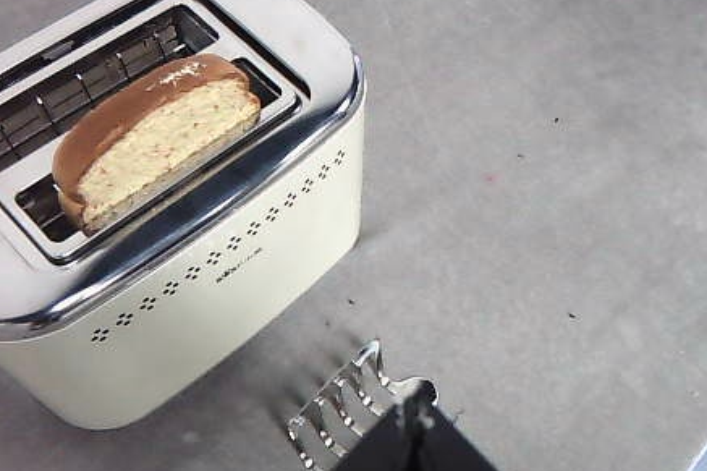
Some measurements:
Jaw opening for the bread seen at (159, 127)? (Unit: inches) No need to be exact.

The span of the bread seen at (159, 127) from edge to edge is 2 inches.

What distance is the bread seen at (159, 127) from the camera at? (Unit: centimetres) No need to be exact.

Looking through the camera, the bread seen at (159, 127) is about 34 centimetres away.

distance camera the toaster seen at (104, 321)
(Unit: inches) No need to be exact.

The camera is separated from the toaster seen at (104, 321) by 14 inches.

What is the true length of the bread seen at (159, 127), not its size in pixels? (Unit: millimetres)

Lengthwise, the bread seen at (159, 127) comes in at around 103 millimetres.

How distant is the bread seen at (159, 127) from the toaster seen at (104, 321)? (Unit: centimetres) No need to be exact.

Taking depth into account, the toaster seen at (104, 321) and the bread seen at (159, 127) are 10 centimetres apart.

